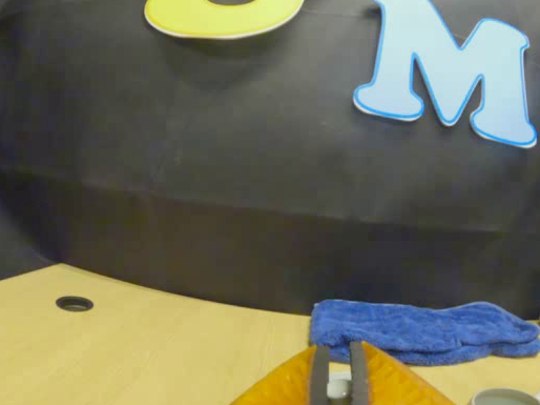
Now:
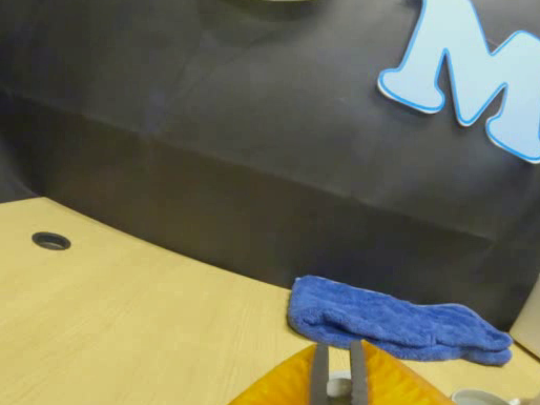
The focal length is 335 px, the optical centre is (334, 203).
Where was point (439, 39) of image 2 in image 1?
[406, 44]
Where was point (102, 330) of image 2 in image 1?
[134, 379]
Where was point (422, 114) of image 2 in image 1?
[405, 122]
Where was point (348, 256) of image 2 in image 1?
[362, 274]
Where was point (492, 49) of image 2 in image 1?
[460, 44]
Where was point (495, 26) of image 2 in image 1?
[458, 20]
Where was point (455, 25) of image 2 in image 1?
[418, 27]
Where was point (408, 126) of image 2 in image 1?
[393, 138]
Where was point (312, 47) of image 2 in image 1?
[285, 77]
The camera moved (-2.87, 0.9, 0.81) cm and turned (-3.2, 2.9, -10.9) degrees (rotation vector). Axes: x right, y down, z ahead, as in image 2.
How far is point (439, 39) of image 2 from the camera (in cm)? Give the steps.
Match in image 1: (406, 44)
Lens distortion: too large to triangulate
Estimated depth ≈ 54.2 cm
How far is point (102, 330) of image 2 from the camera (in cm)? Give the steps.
Match in image 1: (134, 379)
Lens distortion: too large to triangulate
Estimated depth ≈ 23.6 cm
